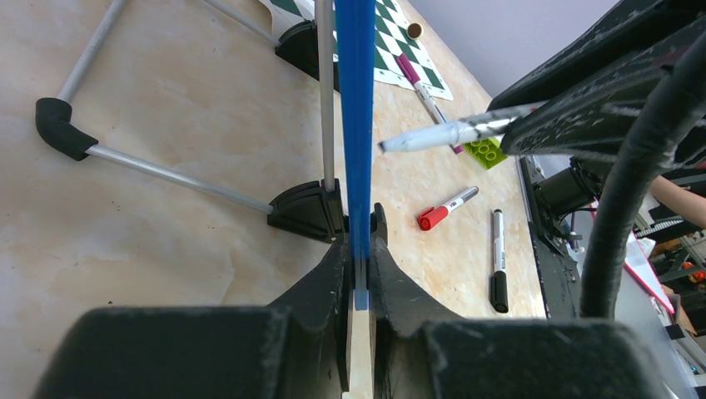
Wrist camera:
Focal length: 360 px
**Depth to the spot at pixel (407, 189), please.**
Relative to the camera, the spot at pixel (407, 189) sits at a depth of 0.309 meters.

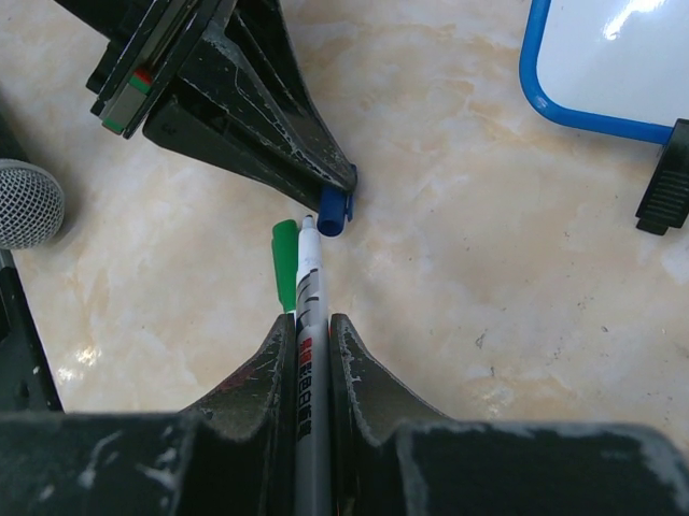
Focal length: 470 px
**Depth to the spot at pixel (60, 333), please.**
Relative to the camera, the spot at pixel (60, 333) sits at a depth of 0.249 meters.

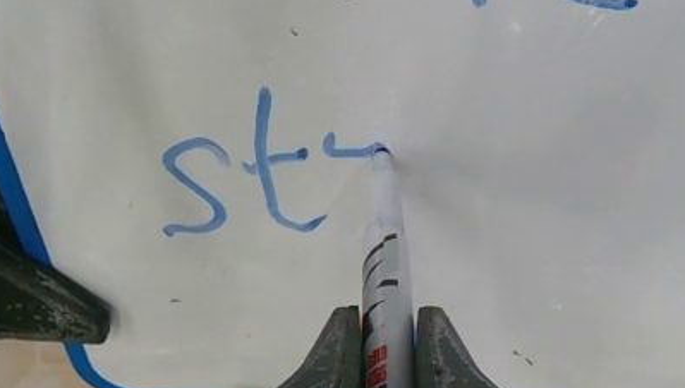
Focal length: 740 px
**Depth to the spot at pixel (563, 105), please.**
Relative to the camera, the spot at pixel (563, 105) sits at a depth of 0.170 meters.

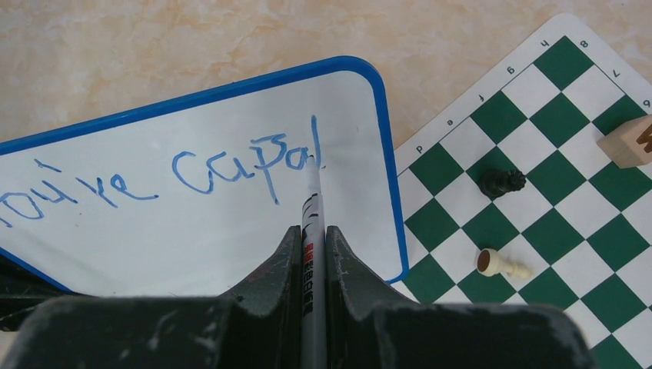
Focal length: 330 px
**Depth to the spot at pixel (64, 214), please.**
Relative to the camera, the spot at pixel (64, 214) sits at a depth of 0.224 meters.

